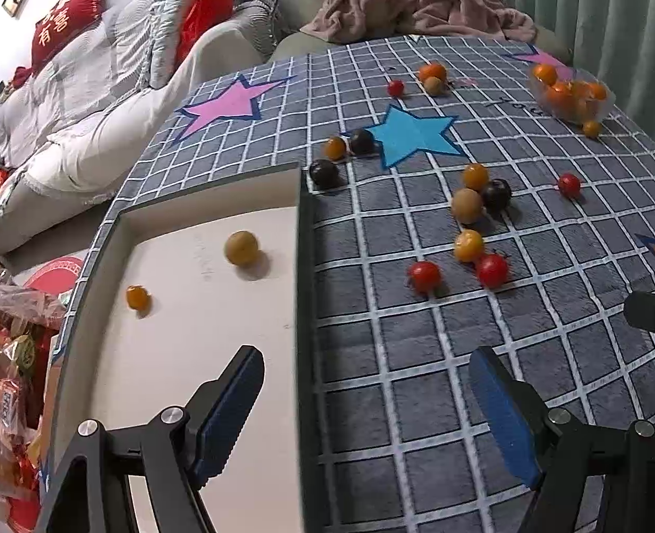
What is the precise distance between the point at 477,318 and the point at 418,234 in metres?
0.079

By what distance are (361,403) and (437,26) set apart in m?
1.005

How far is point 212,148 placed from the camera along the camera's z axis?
0.383 meters

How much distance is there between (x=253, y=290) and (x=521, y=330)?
0.185 metres

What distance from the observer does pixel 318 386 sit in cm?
18.3

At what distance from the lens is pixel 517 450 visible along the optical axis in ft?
0.207

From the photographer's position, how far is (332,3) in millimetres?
726

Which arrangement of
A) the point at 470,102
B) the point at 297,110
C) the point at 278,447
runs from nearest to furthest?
1. the point at 278,447
2. the point at 470,102
3. the point at 297,110

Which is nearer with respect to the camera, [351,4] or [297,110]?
[297,110]

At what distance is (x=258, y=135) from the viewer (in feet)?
1.233

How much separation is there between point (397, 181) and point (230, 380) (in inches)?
8.88

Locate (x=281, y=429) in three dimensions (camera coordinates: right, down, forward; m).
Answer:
(-0.029, 0.094, 0.169)

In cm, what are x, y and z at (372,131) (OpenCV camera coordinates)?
(4.7, -14.8, 32.9)

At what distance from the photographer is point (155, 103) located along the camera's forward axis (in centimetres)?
91.1

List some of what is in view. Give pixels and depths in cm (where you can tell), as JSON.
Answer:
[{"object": "yellow tomato", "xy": [468, 245], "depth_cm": 19.8}, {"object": "small orange fruit", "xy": [137, 296], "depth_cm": 23.6}, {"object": "white tray", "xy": [205, 377]}, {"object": "checked tablecloth", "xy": [414, 403], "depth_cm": 16.4}, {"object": "tan fruit", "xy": [241, 247], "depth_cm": 23.0}]

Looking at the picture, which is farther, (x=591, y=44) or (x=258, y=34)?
(x=258, y=34)

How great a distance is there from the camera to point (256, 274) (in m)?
0.239

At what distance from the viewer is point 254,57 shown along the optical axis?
809mm
